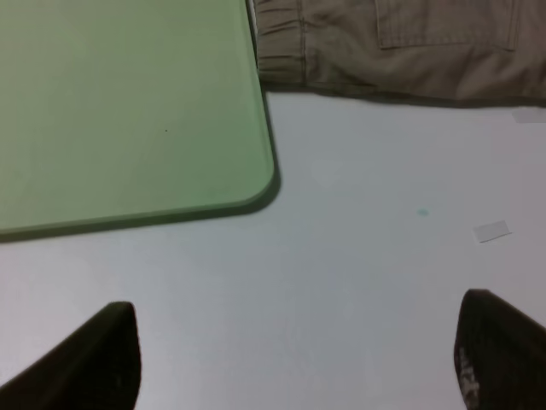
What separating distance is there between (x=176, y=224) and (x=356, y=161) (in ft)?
0.502

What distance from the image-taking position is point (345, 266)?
37.5 centimetres

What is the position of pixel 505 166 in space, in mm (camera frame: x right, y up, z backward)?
(188, 30, -423)

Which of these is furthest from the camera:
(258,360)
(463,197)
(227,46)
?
(227,46)

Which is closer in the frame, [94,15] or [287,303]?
[287,303]

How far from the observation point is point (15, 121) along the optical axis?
1.440 feet

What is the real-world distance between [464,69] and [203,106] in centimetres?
22.5

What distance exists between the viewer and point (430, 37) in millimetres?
449

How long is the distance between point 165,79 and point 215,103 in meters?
0.055

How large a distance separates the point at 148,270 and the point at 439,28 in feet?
1.039

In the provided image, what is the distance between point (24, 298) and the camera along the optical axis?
36.0 cm

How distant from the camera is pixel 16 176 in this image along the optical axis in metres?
0.410

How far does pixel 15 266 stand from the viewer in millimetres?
373

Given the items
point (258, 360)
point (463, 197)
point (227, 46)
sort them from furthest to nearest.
point (227, 46), point (463, 197), point (258, 360)

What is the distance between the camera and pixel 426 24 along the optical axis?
454 mm

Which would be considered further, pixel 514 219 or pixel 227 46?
pixel 227 46

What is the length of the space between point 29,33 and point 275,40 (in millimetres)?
238

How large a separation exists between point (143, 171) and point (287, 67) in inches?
5.96

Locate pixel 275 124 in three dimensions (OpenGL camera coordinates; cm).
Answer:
(0.3, 6.8, -44.5)

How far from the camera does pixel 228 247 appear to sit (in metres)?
0.382

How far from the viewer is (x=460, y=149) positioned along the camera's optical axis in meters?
0.432

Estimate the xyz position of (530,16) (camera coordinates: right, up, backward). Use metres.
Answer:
(0.230, 0.166, -0.466)

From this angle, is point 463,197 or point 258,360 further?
point 463,197
